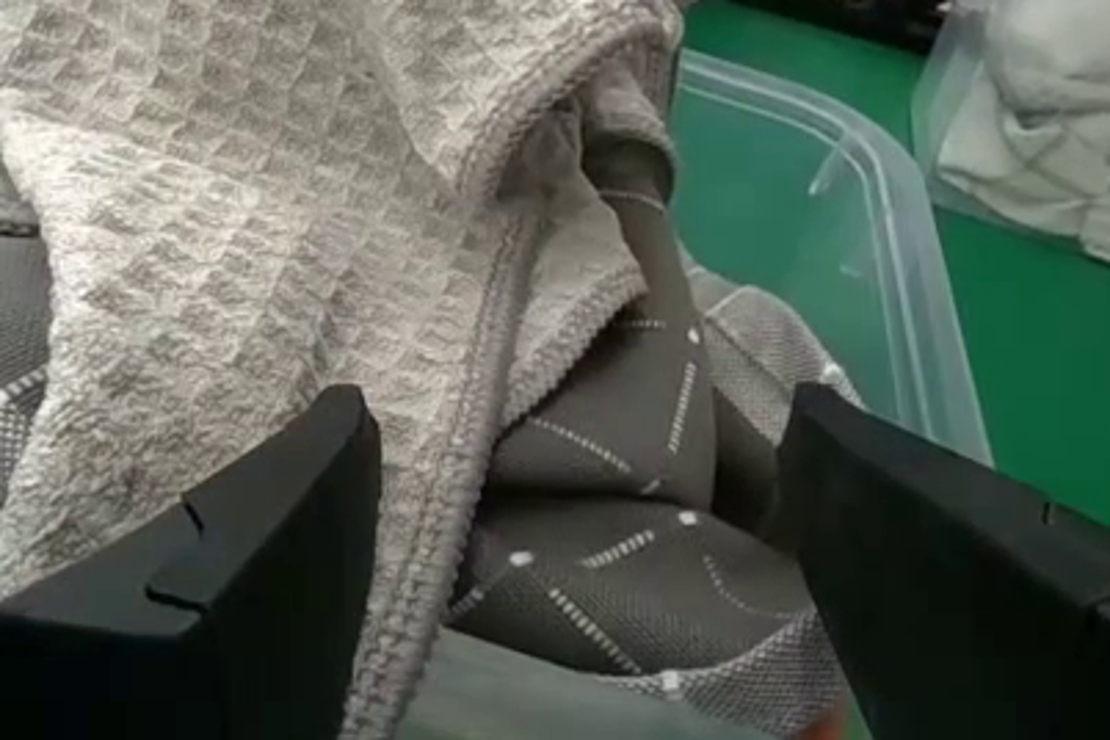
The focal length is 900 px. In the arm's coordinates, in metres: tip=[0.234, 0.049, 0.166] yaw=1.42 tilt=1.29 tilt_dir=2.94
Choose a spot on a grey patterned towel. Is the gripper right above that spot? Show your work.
Grey patterned towel: pixel (666, 520)
Going straight down, the gripper lands at: (534, 563)
Error right in the image ≈ 0.022 m
Error up in the image ≈ 0.014 m
Image right, in the arm's axes = (cos(yaw), sin(yaw)) = (cos(1.42), sin(1.42)) = (0.150, 0.989)
Image up, in the arm's axes = (-sin(yaw), cos(yaw)) = (-0.989, 0.150)
Move = error right × image right + error up × image up = 0.022 × (0.150, 0.989) + 0.014 × (-0.989, 0.150) = (-0.011, 0.024) m
Target = tip + move = (0.234, 0.049) + (-0.011, 0.024) = (0.223, 0.073) m
Distance to move = √((-0.011)² + 0.024²) = 0.026 m
Lined up (within 0.02 m)? 0.026 ≥ 0.02, so no
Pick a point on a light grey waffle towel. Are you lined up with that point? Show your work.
Light grey waffle towel: pixel (238, 103)
Going straight down, the gripper lands at: (534, 563)
Error right in the image ≈ -0.056 m
Error up in the image ≈ 0.062 m
Image right, in the arm's axes = (cos(yaw), sin(yaw)) = (cos(1.42), sin(1.42)) = (0.150, 0.989)
Image up, in the arm's axes = (-sin(yaw), cos(yaw)) = (-0.989, 0.150)
Move = error right × image right + error up × image up = -0.056 × (0.150, 0.989) + 0.062 × (-0.989, 0.150) = (-0.070, -0.046) m
Target = tip + move = (0.234, 0.049) + (-0.070, -0.046) = (0.164, 0.003) m
Distance to move = √((-0.070)² + (-0.046)²) = 0.084 m
Lined up (within 0.02 m)? 0.084 ≥ 0.02, so no
